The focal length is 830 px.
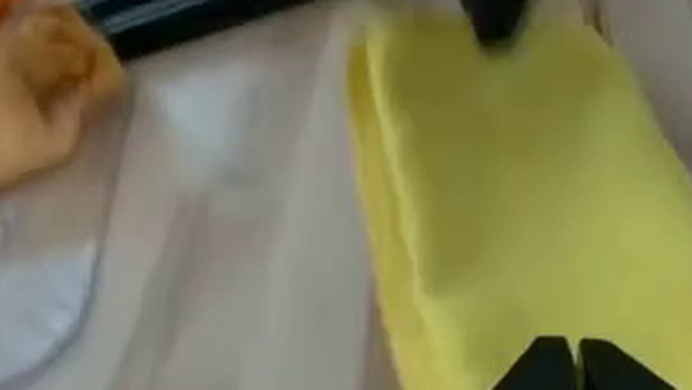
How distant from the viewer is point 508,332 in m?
0.222

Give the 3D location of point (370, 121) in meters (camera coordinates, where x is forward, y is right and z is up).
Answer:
(0.285, 0.009, 0.025)

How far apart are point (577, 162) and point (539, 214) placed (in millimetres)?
22

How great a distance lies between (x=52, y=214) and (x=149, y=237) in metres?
0.075

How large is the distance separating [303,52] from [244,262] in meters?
0.142

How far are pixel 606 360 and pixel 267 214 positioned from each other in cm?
26.2

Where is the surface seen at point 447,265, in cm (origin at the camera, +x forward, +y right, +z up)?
(24.4, 3.0, -2.1)

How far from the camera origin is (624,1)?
0.344 meters

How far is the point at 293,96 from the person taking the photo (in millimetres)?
408

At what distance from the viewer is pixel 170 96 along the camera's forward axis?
46.3 centimetres

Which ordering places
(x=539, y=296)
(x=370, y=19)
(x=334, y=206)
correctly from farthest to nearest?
(x=370, y=19) > (x=334, y=206) > (x=539, y=296)

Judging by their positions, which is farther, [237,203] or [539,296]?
[237,203]

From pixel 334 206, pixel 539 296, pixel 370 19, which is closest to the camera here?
pixel 539 296

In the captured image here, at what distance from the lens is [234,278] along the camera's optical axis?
328 millimetres

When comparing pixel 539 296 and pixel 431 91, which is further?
pixel 431 91

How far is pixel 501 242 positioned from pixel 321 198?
109mm

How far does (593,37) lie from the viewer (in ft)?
0.940

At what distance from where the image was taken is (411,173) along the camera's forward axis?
263mm

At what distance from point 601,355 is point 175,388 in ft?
0.741

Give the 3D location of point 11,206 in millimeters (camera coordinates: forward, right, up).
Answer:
(448, -163, -6)

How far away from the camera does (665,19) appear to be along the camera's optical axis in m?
0.322

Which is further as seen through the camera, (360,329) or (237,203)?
(237,203)

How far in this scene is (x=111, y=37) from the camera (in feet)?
1.669
